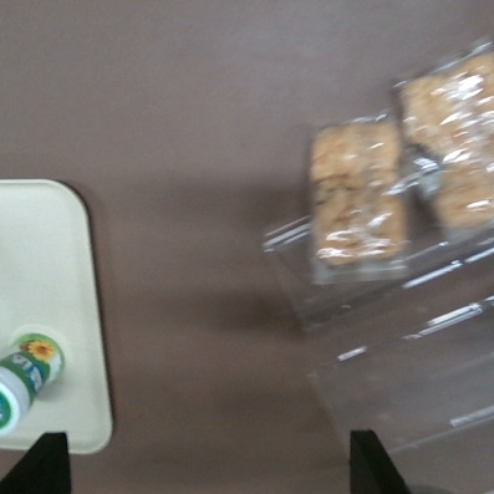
In 3D, how far are the fingertips from the cream rectangular tray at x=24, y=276? Round it. Answer: 33cm
